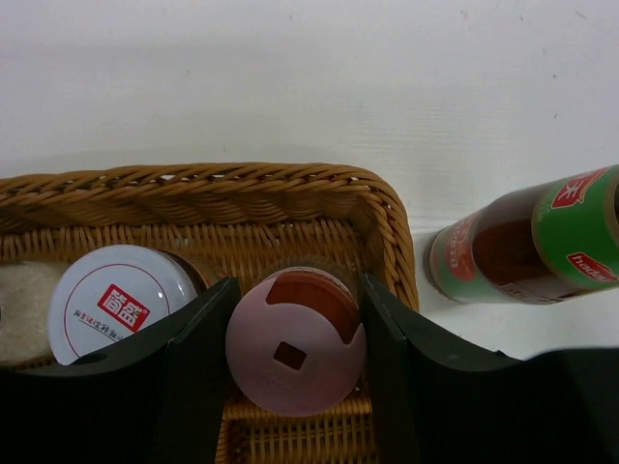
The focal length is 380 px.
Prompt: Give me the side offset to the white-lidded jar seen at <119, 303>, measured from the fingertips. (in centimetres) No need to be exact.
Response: 7 cm to the left, roughly.

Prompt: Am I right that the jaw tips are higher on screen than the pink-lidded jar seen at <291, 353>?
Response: Yes.

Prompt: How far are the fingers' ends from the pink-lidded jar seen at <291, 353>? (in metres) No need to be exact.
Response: Approximately 0.04 m.

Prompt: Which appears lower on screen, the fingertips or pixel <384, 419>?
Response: In the picture, pixel <384, 419> appears lower than the fingertips.

